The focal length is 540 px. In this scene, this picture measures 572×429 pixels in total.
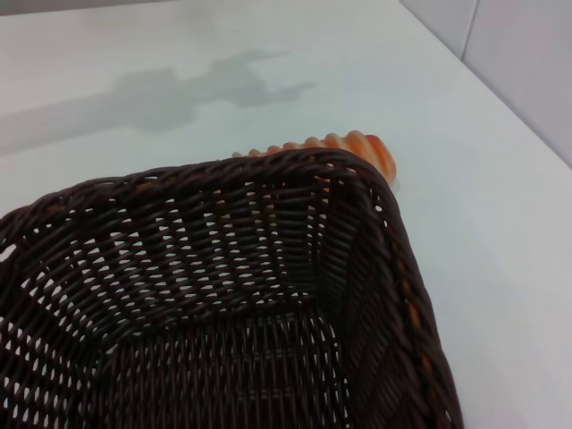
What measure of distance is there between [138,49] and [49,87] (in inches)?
4.36

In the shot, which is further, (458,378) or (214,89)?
(214,89)

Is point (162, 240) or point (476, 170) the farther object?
point (476, 170)

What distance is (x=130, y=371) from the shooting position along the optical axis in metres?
0.331

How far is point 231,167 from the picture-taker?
27.7 cm

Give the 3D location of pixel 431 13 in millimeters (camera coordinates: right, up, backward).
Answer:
(170, 246, -666)

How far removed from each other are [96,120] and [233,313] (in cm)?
27.0

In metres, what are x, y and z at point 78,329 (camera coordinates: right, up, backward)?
(-0.126, -0.067, -0.321)

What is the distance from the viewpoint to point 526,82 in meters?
0.525

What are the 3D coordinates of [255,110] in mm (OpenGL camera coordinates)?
(-37, 105, -541)

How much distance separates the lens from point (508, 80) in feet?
1.805

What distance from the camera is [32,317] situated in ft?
0.945

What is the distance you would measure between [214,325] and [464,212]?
0.223m

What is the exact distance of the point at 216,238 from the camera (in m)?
0.309

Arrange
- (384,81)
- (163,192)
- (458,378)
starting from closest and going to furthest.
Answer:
(163,192) → (458,378) → (384,81)

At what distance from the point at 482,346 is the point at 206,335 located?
179 mm

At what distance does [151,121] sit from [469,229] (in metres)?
0.307

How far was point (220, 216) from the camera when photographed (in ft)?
0.976

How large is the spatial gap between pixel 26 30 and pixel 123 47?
0.122 metres

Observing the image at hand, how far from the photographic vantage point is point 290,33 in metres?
0.662

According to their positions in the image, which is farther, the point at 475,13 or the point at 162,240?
the point at 475,13

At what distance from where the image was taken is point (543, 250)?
413 millimetres

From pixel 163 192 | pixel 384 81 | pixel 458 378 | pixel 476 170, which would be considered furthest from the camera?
pixel 384 81
